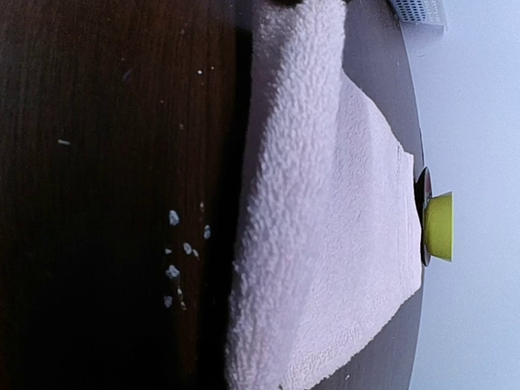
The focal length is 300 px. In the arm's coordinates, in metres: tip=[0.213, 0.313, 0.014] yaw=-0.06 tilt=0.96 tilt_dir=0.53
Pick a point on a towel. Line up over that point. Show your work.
Towel: pixel (312, 200)
Going straight down, the gripper lands at: (231, 364)
Gap right in the picture ~ -0.007 m, after correcting for the viewing angle (in raw pixels, the point is right of the landing spot)
Gap up in the picture ~ 0.055 m
Picture right, in the arm's axes = (cos(yaw), sin(yaw)) = (cos(-0.06), sin(-0.06)) = (0.998, -0.060)
Picture up, in the arm's axes = (-sin(yaw), cos(yaw)) = (0.060, 0.998)
Move = gap right * picture right + gap up * picture up = -0.007 * (0.998, -0.060) + 0.055 * (0.060, 0.998) = (-0.004, 0.055) m
Target = tip + move = (0.213, 0.313) + (-0.004, 0.055) = (0.209, 0.368) m
Length of the move = sqrt((-0.004)**2 + 0.055**2) = 0.055 m
Lined up already (within 0.02 m)? 0.055 >= 0.02, so no
